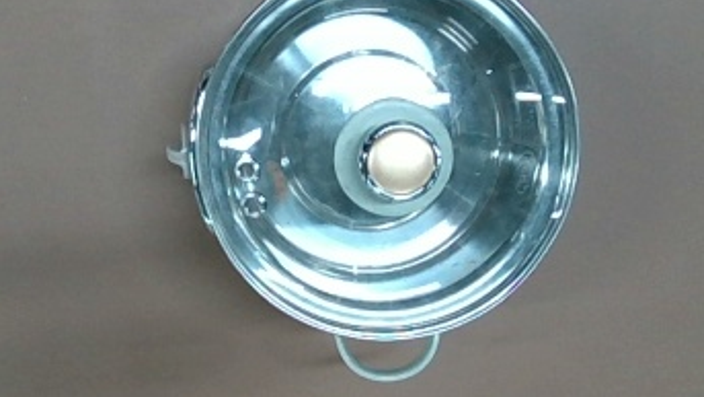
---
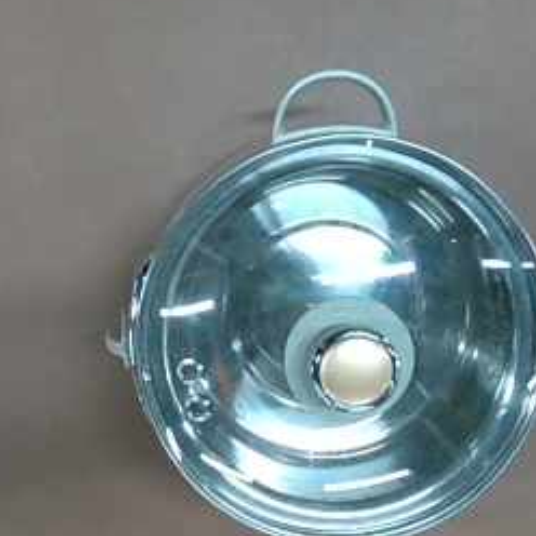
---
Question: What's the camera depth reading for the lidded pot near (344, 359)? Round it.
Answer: I'd estimate 43 centimetres.

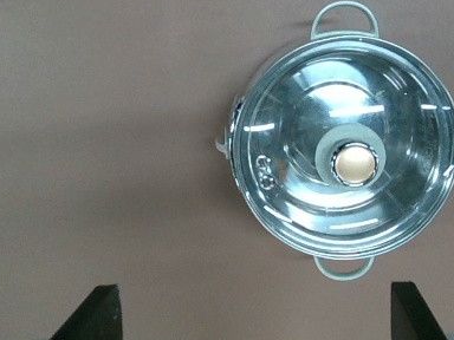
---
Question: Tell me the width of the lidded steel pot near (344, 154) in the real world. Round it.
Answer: Approximately 24 centimetres.

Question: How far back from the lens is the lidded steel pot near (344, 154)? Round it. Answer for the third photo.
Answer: 43 centimetres.

